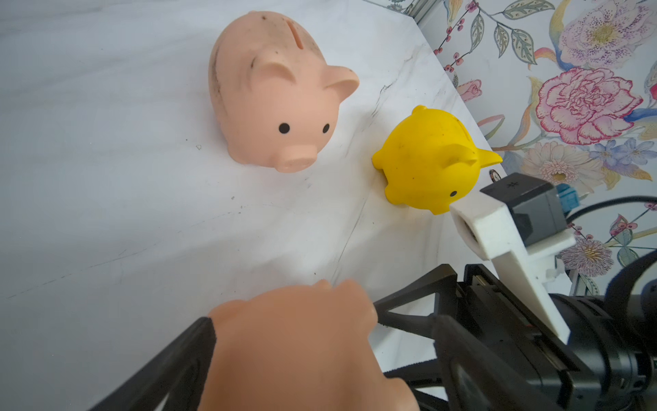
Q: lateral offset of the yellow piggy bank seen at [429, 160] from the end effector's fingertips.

4.3 in right.

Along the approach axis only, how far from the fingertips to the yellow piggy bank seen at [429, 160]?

6.6 in.

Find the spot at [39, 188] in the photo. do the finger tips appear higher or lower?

Lower.

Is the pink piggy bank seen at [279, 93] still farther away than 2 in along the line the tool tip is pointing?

Yes.

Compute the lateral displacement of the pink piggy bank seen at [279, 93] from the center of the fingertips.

1.2 in left.

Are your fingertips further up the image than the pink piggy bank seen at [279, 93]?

No.

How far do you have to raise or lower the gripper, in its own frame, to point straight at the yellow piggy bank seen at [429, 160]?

0.6 in up.

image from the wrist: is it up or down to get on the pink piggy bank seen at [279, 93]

Up.

